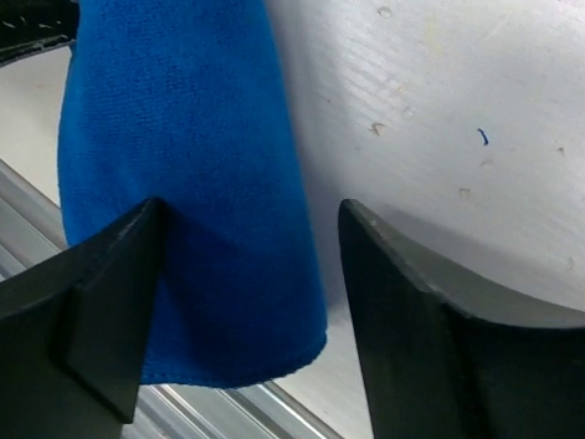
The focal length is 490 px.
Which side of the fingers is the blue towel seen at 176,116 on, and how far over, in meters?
0.020 m to the left
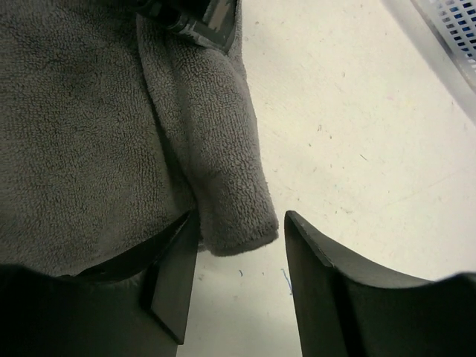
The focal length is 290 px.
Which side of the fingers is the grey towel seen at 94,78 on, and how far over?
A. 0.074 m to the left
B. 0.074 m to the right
A
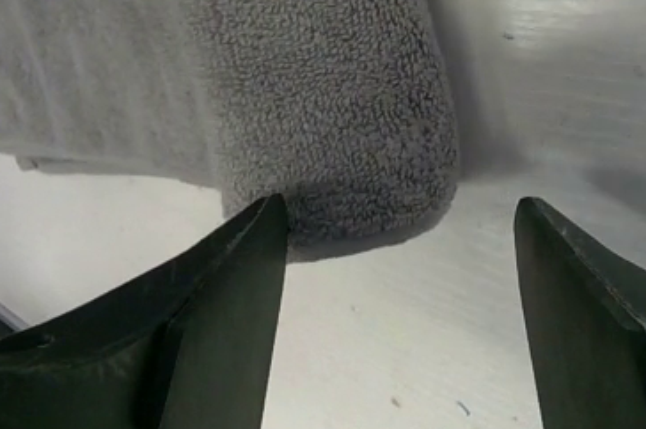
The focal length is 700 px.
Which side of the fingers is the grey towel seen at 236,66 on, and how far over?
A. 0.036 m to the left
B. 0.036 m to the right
A
